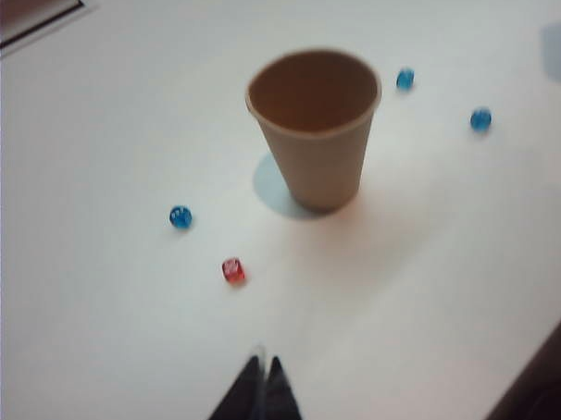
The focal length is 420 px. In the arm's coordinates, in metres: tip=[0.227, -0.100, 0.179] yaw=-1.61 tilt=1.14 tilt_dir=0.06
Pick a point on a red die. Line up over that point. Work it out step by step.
Red die: pixel (233, 269)
Spot straight below the gripper: below the picture
Gap right in the picture ≈ -0.064 m
Gap up in the picture ≈ 0.099 m
Picture right, in the arm's axes = (cos(yaw), sin(yaw)) = (cos(-1.61), sin(-1.61)) = (-0.039, -0.999)
Picture up, in the arm's axes = (-sin(yaw), cos(yaw)) = (0.999, -0.039)
Move = gap right × picture right + gap up × picture up = -0.064 × (-0.039, -0.999) + 0.099 × (0.999, -0.039) = (0.101, 0.060) m
Target = tip + move = (0.227, -0.100) + (0.101, 0.060) = (0.328, -0.040) m
Distance to move = √(0.101² + 0.060²) = 0.117 m
Lined up already (within 0.02 m)? 0.117 ≥ 0.02, so no
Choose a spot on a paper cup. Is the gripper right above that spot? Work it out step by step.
Paper cup: pixel (316, 126)
Spot straight below the gripper: below the picture
Gap right in the picture ≈ -0.007 m
Gap up in the picture ≈ 0.193 m
Picture right, in the arm's axes = (cos(yaw), sin(yaw)) = (cos(-1.61), sin(-1.61)) = (-0.039, -0.999)
Picture up, in the arm's axes = (-sin(yaw), cos(yaw)) = (0.999, -0.039)
Move = gap right × picture right + gap up × picture up = -0.007 × (-0.039, -0.999) + 0.193 × (0.999, -0.039) = (0.193, -0.001) m
Target = tip + move = (0.227, -0.100) + (0.193, -0.001) = (0.420, -0.101) m
Distance to move = √(0.193² + (-0.001)²) = 0.193 m
Lined up (within 0.02 m)? 0.193 ≥ 0.02, so no
